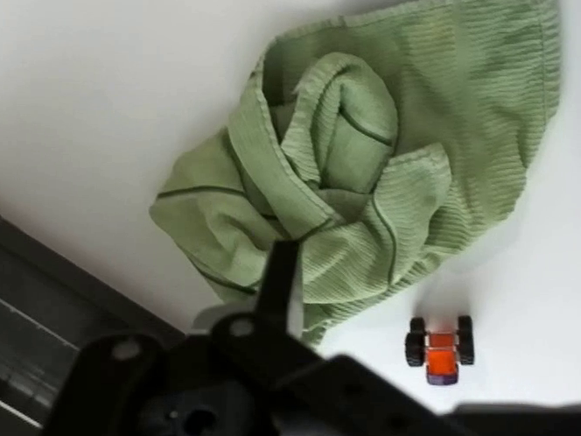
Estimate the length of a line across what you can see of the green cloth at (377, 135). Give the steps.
Physical size ≈ 20.8 cm
Endpoints: (298, 28), (461, 249)
Size in pixels = √((461 - 298)² + (249 - 28)²) = 275 px
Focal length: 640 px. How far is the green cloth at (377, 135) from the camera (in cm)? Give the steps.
Distance = focal length × physical size / size in pixels = 640 × 20.8 / 275 = 48.4 cm
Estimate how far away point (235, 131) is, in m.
0.477
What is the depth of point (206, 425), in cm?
11.5
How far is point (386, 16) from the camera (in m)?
0.460
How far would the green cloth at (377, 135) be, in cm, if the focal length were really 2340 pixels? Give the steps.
Distance = focal length × physical size / size in pixels = 2340 × 20.8 / 275 = 177.0 cm
